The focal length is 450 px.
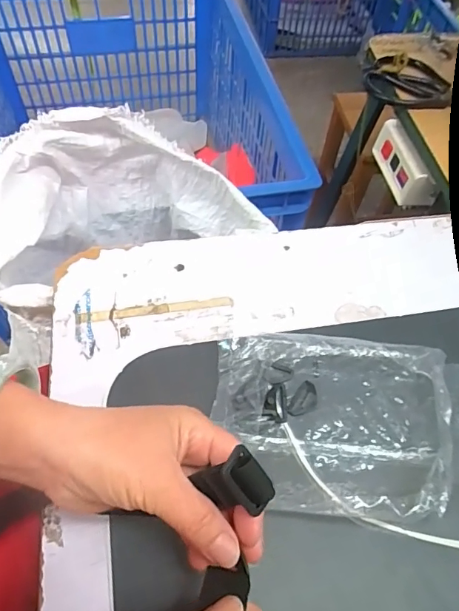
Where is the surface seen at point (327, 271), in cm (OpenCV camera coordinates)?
(9.3, -3.3, 42.7)

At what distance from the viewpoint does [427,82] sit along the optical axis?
0.577 m

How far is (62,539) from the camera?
29.4 cm

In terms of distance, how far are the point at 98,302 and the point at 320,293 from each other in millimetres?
199

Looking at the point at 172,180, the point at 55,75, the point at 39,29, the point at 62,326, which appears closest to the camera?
the point at 62,326

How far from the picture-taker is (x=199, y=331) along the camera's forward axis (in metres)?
0.382

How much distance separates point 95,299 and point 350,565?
11.08 inches

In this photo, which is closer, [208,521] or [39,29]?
[208,521]

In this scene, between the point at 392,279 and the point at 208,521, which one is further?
the point at 392,279

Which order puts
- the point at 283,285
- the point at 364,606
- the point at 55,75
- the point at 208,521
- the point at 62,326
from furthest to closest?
the point at 55,75
the point at 283,285
the point at 62,326
the point at 364,606
the point at 208,521

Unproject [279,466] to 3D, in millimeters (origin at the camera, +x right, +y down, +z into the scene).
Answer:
(36, 115, 323)

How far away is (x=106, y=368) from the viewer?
36.0 centimetres

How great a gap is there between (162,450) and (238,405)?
117 mm

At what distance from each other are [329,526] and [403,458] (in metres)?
0.076

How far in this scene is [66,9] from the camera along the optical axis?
109.2cm

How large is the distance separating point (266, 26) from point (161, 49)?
81.4 centimetres

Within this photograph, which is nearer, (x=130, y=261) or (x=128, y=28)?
(x=130, y=261)

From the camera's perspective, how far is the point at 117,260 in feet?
1.365

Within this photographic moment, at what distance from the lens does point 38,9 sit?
106.6 cm

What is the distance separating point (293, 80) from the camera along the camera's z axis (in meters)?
1.798

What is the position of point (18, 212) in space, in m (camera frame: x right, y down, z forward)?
(-0.250, -0.110, 0.533)

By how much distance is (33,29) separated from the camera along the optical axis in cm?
110.5

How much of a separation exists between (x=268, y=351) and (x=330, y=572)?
6.32 inches
